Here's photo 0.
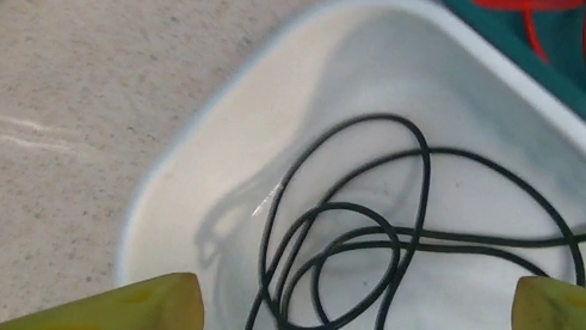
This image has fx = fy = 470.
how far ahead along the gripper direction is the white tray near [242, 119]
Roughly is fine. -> 10 centimeters along the approach axis.
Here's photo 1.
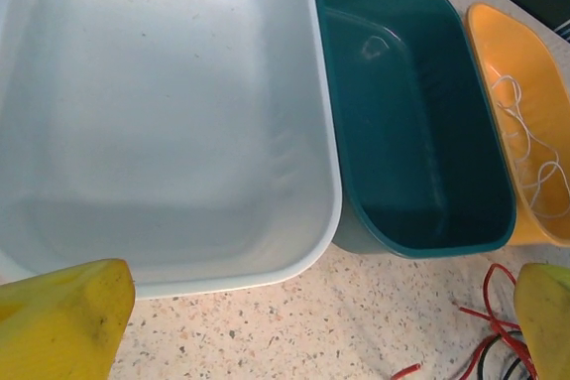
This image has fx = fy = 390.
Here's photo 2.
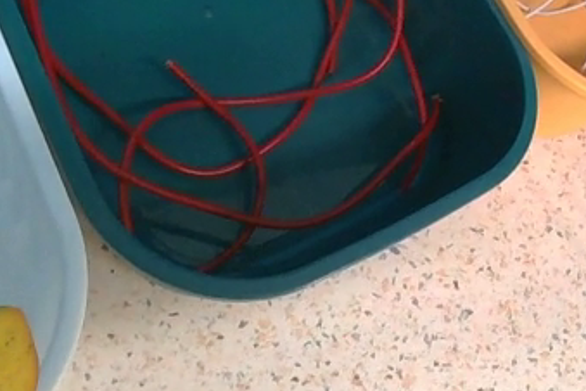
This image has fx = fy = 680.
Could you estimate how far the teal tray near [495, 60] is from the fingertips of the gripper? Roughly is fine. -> Roughly 18 centimeters.
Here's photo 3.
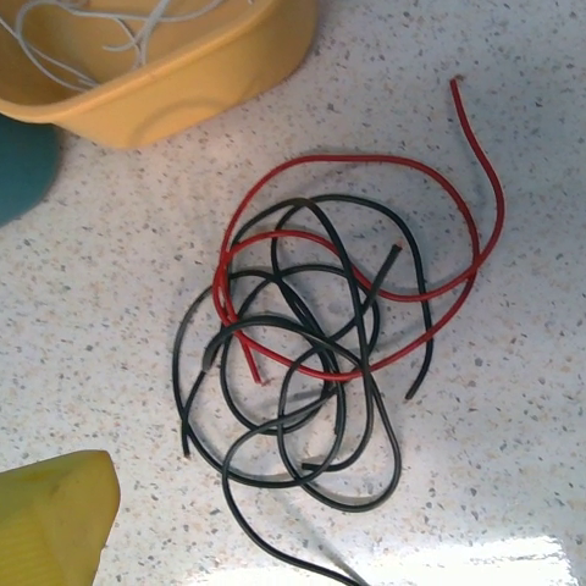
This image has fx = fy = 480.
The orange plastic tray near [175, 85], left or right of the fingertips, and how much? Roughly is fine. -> About 7 centimeters to the left.
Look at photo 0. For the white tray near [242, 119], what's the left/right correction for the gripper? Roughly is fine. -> Close to 5 centimeters to the left.
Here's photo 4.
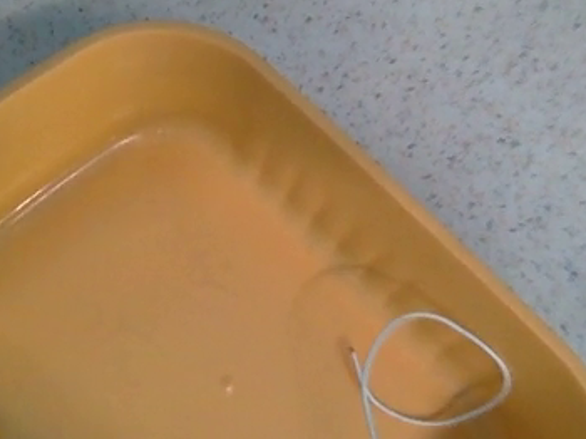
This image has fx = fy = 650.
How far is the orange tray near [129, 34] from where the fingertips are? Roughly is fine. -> About 18 centimeters.
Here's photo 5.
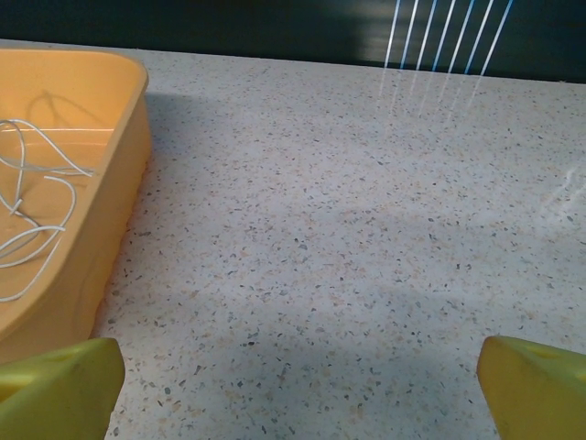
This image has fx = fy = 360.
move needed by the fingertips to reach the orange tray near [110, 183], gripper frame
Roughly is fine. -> 9 centimeters to the left, 1 centimeter up and 10 centimeters forward, relative to the hand.
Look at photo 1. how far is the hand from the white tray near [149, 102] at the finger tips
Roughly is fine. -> Something like 19 centimeters.
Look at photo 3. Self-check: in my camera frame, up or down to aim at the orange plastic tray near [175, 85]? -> Up from the camera's view.
